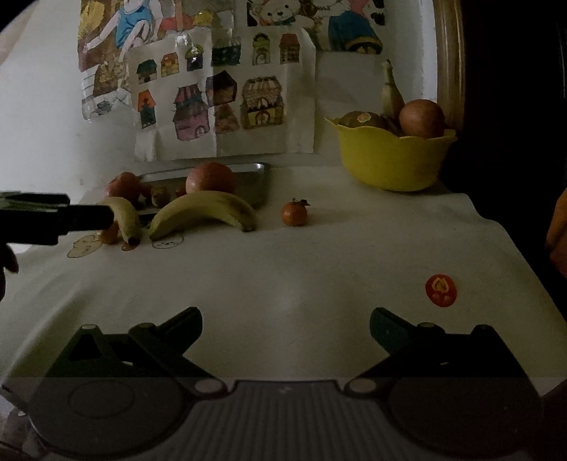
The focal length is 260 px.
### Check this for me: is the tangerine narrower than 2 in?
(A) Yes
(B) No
(A) Yes

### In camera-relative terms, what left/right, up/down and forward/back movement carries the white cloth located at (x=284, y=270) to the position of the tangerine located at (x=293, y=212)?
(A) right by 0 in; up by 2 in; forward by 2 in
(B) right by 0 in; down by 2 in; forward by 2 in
(A) right by 0 in; up by 2 in; forward by 2 in

